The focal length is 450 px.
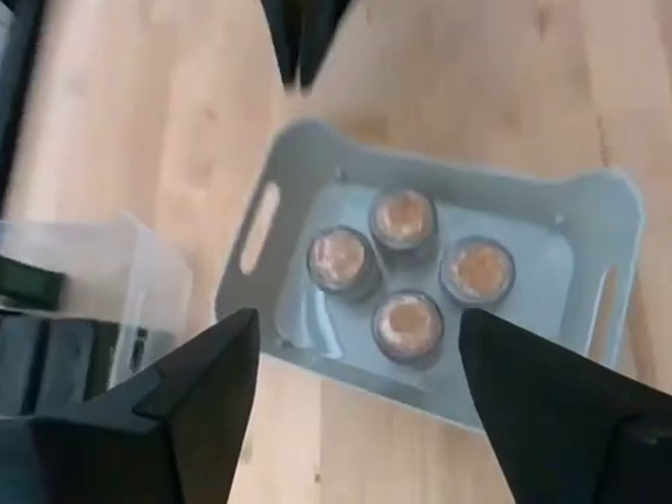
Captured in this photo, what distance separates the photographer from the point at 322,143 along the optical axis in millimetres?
279

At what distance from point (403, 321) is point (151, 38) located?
1.174 ft

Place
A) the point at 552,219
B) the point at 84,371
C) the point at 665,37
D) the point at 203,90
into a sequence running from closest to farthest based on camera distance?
the point at 84,371 → the point at 552,219 → the point at 665,37 → the point at 203,90

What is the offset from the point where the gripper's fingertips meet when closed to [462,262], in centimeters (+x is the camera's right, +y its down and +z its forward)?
(6.3, -1.4, 13.7)

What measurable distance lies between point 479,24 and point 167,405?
0.371 m

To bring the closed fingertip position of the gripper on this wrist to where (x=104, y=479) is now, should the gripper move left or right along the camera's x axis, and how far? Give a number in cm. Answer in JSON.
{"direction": "left", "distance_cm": 2.8}

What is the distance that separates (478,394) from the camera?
0.321 ft

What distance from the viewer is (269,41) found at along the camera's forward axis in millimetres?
385

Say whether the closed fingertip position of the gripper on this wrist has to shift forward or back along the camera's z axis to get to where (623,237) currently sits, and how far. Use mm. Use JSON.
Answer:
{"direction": "forward", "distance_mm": 116}

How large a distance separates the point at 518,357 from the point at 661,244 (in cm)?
26.2

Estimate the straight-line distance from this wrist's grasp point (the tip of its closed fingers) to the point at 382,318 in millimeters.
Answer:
135

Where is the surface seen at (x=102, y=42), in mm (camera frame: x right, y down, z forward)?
(-224, -201, 425)

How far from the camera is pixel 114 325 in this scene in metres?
0.263

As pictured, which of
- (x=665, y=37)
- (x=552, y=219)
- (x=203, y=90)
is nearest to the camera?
(x=552, y=219)

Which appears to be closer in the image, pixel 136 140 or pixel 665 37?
pixel 665 37

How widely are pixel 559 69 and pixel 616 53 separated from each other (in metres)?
0.038

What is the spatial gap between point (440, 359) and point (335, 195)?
13.4cm

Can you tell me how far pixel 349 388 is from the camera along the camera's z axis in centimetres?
29.7

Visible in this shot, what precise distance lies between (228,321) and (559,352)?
64mm

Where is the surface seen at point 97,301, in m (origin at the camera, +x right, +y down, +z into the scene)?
(-0.189, 0.039, 0.349)

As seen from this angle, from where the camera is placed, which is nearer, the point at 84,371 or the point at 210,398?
the point at 210,398

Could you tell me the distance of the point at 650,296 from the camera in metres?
0.276

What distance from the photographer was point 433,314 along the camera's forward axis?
23.9 cm

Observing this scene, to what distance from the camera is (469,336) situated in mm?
102

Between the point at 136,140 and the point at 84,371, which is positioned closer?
the point at 84,371

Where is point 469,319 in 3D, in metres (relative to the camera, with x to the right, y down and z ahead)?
(0.030, 0.015, 0.103)

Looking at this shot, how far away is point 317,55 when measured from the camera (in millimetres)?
270
